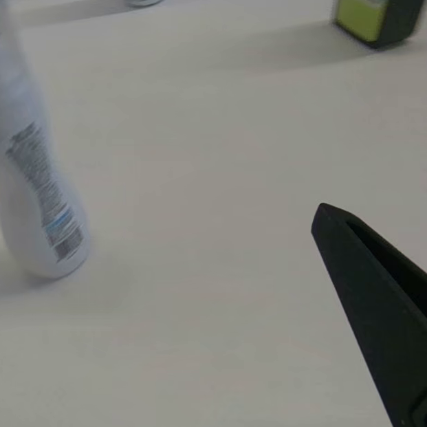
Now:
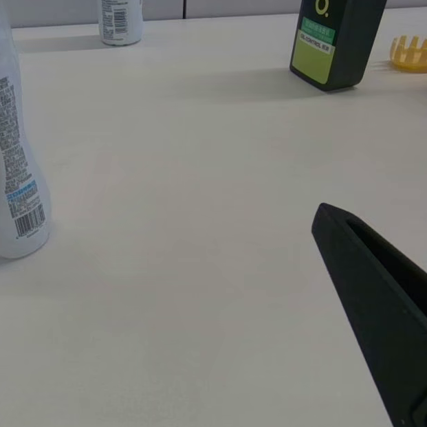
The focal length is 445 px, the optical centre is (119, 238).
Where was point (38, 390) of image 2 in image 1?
[93, 421]
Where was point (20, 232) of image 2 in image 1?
[60, 256]
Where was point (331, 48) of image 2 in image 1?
[382, 1]
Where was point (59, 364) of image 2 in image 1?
[110, 394]
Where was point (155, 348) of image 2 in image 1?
[201, 374]
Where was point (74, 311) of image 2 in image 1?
[120, 336]
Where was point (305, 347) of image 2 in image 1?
[352, 371]
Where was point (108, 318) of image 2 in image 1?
[154, 342]
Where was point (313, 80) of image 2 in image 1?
[362, 36]
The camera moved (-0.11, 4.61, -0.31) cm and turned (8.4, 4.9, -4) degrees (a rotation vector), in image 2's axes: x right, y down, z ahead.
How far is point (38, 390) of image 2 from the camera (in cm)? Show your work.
Match in image 1: (93, 421)
Lens distortion: small
With the camera's turn undone = (93, 421) rotated by (-8.4, -4.9, 4) degrees = (35, 501)
Parallax in y = 501 − 390 = 111 px
Pixels from centre = 501 − 238 = 263 px
Depth = (focal length × move down − pixels from centre × move ahead) / parallax = (445 × 4.61 − 263 × (-0.31)) / 111 = (2051.45 − (-81.53)) / 111 = 2132.98 / 111 = 19.2 cm
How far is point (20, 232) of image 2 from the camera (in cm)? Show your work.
Match in image 1: (60, 256)
Lens distortion: small
With the camera's turn undone = (60, 256) rotated by (-8.4, -4.9, 4) degrees = (16, 317)
Parallax in y = 317 − 232 = 85 px
Pixels from centre = 317 − 238 = 79 px
Depth = (focal length × move down − pixels from centre × move ahead) / parallax = (445 × 4.61 − 79 × (-0.31)) / 85 = (2051.45 − (-24.49)) / 85 = 2075.94 / 85 = 24.4 cm
